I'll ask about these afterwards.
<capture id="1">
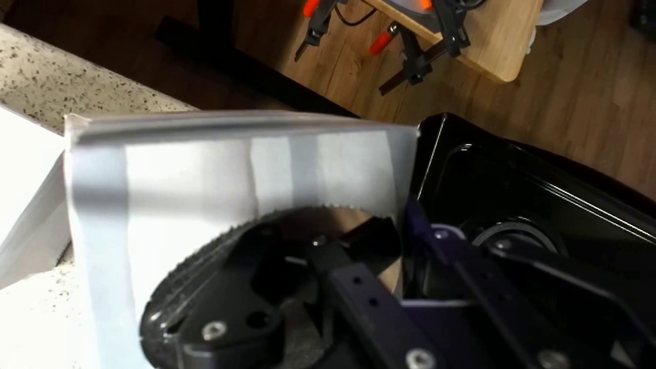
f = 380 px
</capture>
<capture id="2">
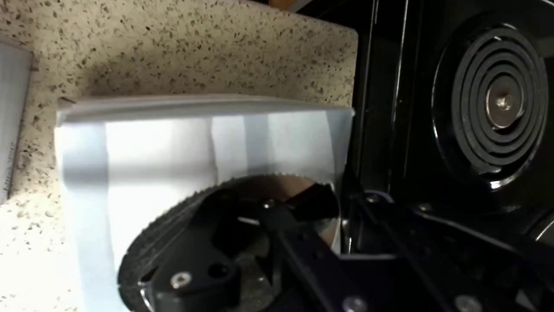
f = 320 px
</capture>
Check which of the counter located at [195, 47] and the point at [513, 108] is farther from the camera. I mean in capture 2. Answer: point at [513, 108]
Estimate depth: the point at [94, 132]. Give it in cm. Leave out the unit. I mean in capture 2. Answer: 12.5
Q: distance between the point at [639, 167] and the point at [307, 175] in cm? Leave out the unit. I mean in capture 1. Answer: 218.9
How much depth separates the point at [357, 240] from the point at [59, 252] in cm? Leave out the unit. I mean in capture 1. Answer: 18.0
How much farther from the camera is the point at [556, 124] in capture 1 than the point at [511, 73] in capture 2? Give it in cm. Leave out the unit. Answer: 129.2
